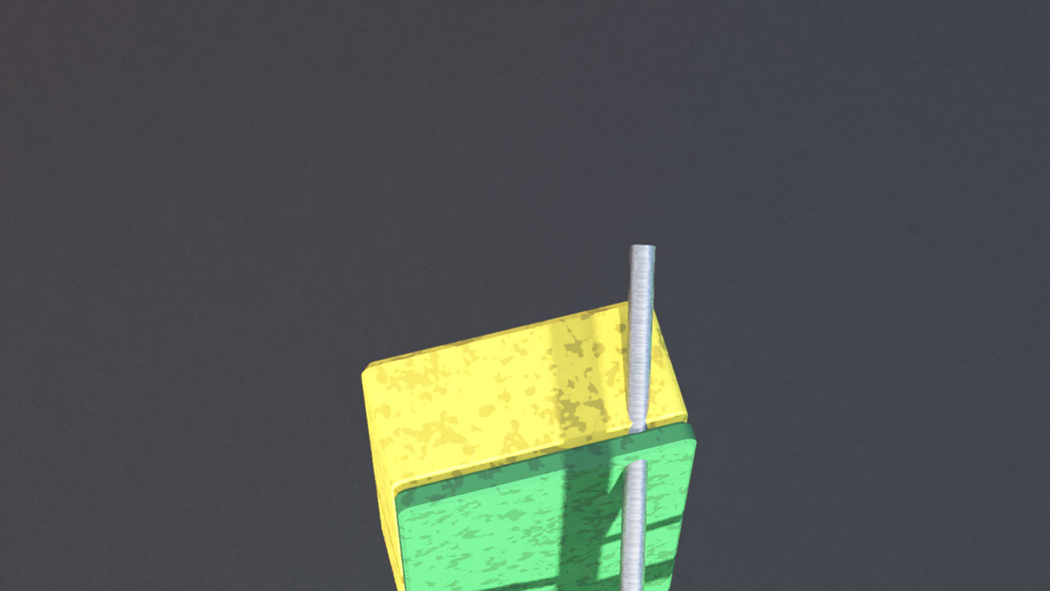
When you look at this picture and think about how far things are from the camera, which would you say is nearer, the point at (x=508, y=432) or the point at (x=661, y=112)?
the point at (x=508, y=432)
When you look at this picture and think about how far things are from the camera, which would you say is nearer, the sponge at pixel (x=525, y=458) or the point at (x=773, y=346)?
the sponge at pixel (x=525, y=458)
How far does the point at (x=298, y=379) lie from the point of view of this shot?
1.81 m
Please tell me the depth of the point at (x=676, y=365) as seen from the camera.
1.82 m
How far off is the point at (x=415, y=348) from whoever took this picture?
1.82 m
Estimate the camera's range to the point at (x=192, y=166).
1.89 m
